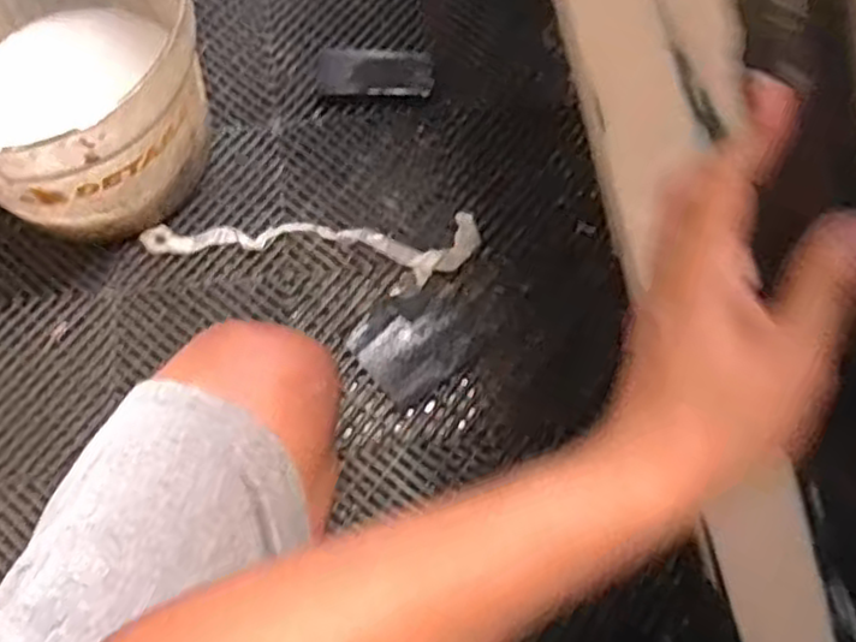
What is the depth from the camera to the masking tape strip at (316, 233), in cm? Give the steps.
Edge pixels: (150, 255), (483, 240)
Real size across the line of sight: about 38.7 cm
Apparent size = sqrt((483 - 150)^2 + (255 - 240)^2) = 333 px
Focal length: about 850 px
Distance from the camera = focal length * real size / apparent size = 850 * 38.7 / 333 = 98.8 cm
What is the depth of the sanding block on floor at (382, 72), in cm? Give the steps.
Edge pixels: (316, 75), (434, 75)
Real size across the line of sight: about 15.1 cm
Apparent size = 434 - 316 = 118 px
Distance from the camera = focal length * real size / apparent size = 850 * 15.1 / 118 = 108.8 cm
